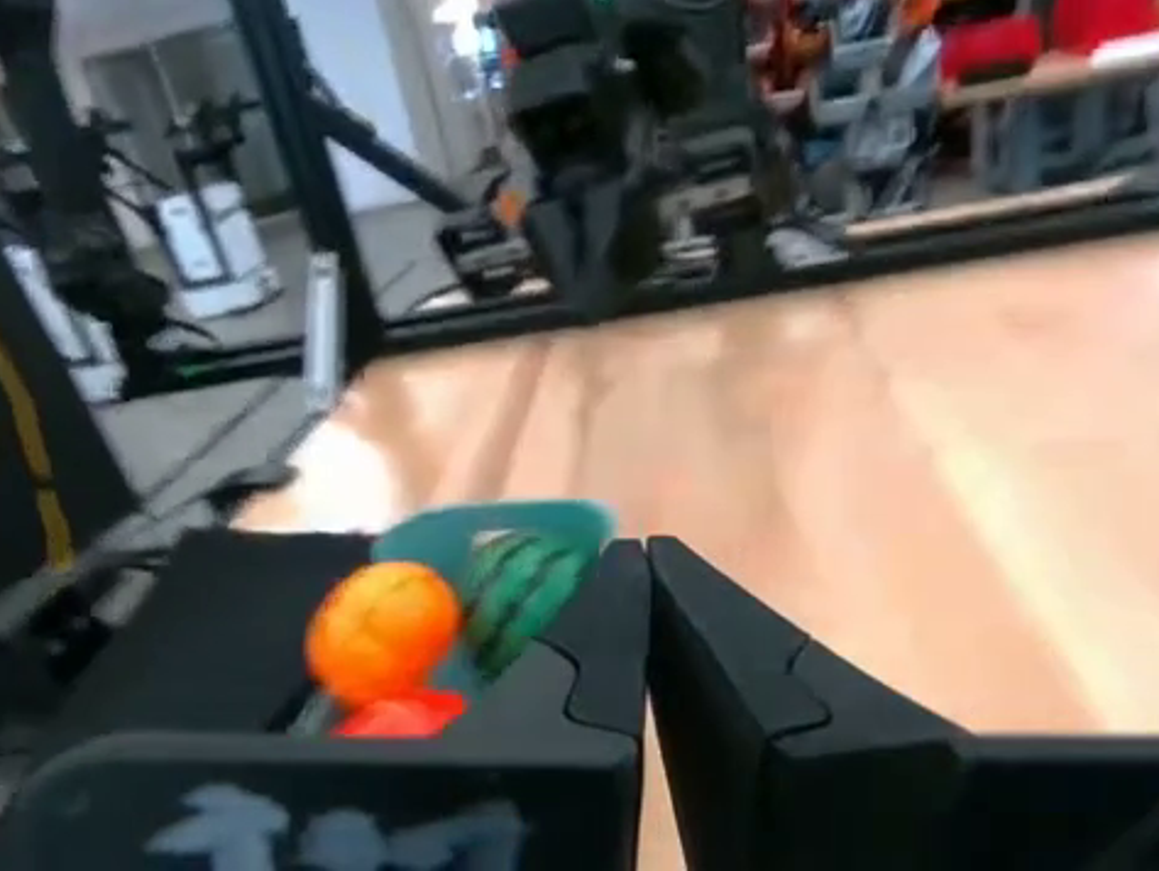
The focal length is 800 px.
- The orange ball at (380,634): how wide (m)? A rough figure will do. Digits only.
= 0.05
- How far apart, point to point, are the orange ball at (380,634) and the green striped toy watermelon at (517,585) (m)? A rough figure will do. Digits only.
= 0.05
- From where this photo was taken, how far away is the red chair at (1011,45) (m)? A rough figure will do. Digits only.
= 2.06
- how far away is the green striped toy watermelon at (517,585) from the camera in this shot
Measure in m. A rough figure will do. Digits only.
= 0.29
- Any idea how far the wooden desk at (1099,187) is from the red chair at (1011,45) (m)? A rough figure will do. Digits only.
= 1.72
